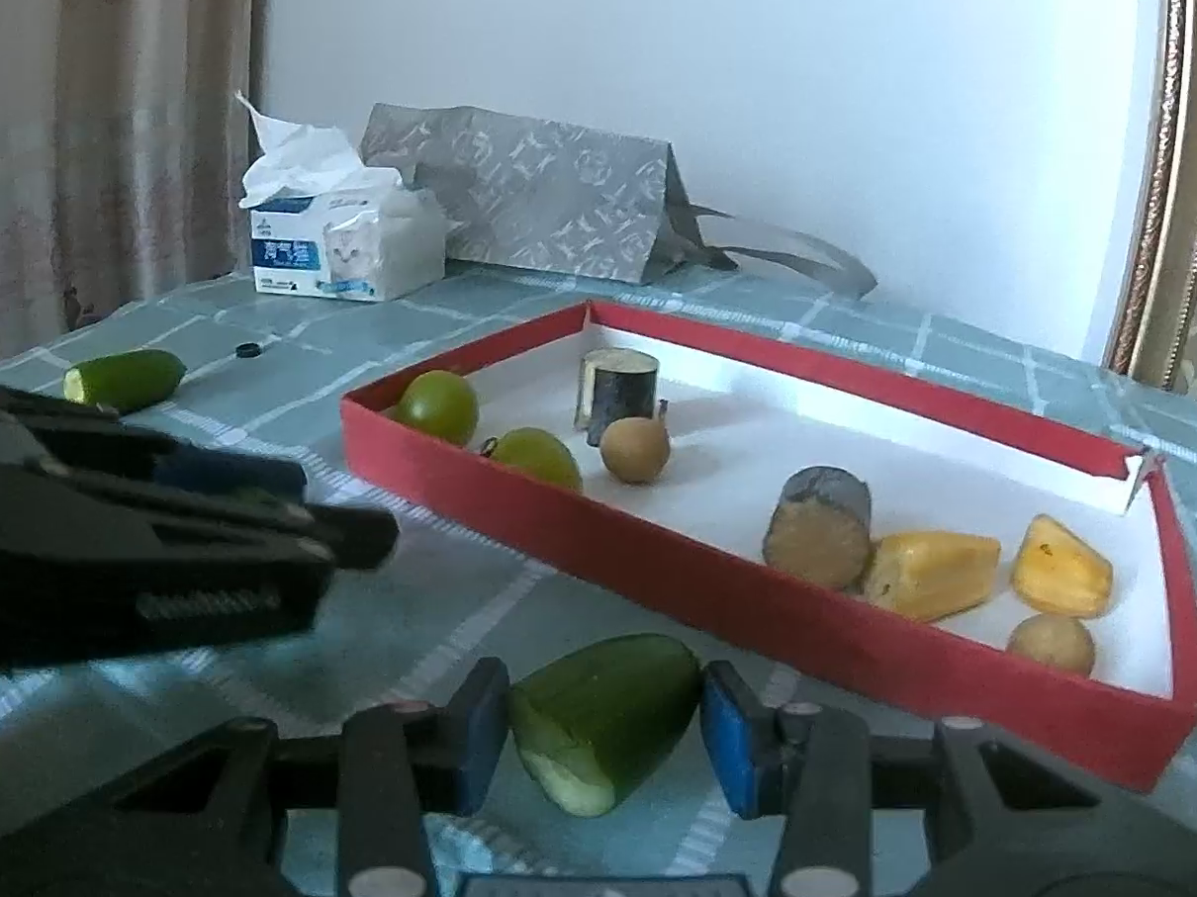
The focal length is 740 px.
more remote of the red tray at (x=1117, y=732) and the small cucumber at (x=595, y=718) = the red tray
range the red tray at (x=1117, y=732) to the small cucumber at (x=595, y=718) = 15 centimetres
the small cucumber at (x=595, y=718) physical width = 3 centimetres
distance from camera to the tissue box at (x=347, y=245) = 49 centimetres
